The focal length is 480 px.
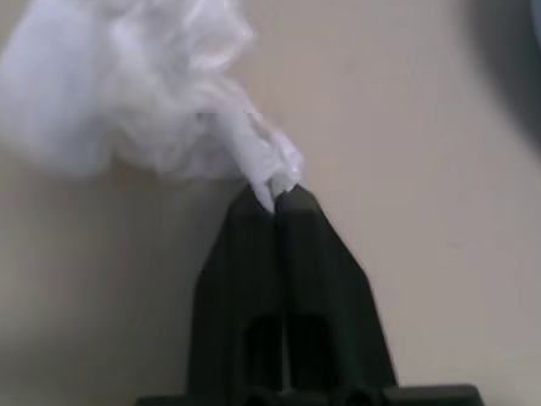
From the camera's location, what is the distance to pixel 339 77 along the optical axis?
0.473 feet

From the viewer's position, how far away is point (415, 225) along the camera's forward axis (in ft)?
0.407

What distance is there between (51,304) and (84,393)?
2.1 cm

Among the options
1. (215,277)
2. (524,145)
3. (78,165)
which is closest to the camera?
(215,277)

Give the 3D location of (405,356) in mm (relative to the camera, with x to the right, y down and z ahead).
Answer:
(29, 34, 109)

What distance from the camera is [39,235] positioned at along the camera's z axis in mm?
112

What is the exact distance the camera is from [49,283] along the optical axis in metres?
0.107

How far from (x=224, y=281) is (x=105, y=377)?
0.035 metres

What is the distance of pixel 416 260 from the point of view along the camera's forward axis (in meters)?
0.120

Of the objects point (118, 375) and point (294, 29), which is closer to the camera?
point (118, 375)

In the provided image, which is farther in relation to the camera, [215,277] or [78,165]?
[78,165]

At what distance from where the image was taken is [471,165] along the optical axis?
0.441 ft

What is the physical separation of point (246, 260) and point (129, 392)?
0.038 meters

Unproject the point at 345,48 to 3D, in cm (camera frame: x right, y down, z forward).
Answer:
(2.4, -4.9, 15.0)

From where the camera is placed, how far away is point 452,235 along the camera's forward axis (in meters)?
0.124

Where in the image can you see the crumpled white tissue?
(129,85)

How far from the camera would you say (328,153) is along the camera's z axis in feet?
0.431

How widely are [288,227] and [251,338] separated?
27mm
